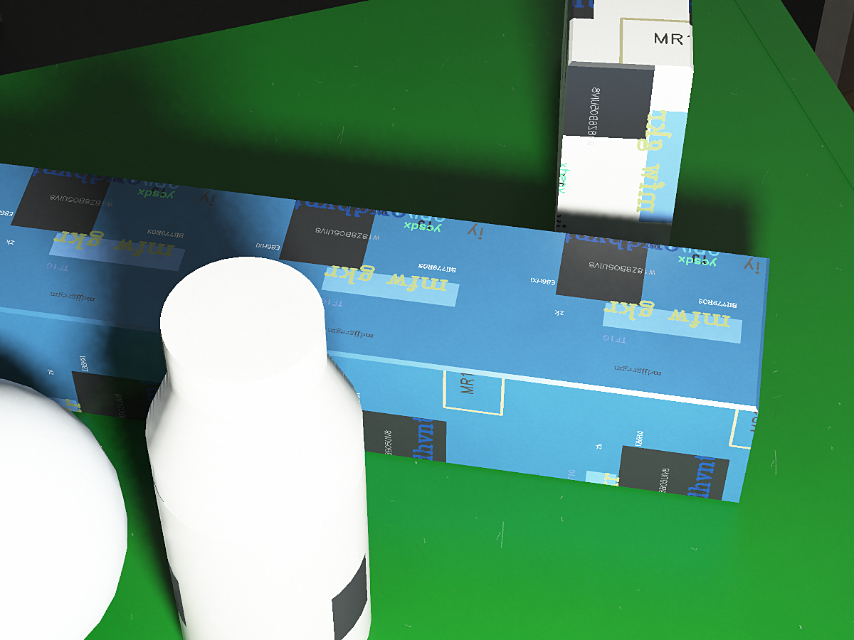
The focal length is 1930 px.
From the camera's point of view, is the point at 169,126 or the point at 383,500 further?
the point at 169,126

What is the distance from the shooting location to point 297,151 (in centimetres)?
52.8

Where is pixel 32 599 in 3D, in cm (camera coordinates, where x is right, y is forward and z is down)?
(-7.8, 38.3, 5.5)

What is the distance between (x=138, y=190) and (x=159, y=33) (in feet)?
7.435

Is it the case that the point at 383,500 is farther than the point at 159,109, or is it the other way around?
the point at 159,109

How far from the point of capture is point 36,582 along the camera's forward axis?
382 mm

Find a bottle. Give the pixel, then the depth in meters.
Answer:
(259, 461), 0.359 meters

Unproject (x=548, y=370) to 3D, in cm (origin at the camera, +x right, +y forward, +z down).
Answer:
(2.7, 43.2, 1.1)

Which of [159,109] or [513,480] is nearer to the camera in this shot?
[513,480]

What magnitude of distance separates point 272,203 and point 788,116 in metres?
0.158

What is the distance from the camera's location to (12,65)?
2.642m

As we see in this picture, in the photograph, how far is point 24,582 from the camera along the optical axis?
1.249 ft

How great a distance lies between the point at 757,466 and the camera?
1.510 feet

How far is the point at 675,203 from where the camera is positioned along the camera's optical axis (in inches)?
20.31

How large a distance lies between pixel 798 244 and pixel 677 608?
0.118 m

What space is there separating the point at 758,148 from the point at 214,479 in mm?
225

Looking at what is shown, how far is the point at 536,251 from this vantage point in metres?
0.455

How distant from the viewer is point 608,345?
437 mm
